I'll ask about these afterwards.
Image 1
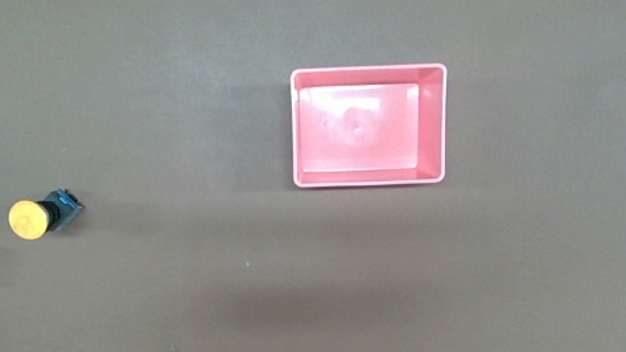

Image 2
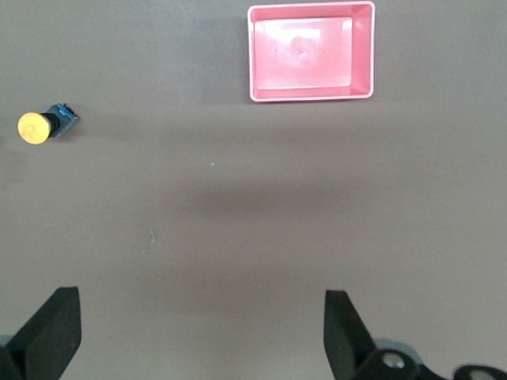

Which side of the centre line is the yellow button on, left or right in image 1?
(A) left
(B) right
(A) left
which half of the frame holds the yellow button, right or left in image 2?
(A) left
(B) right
(A) left
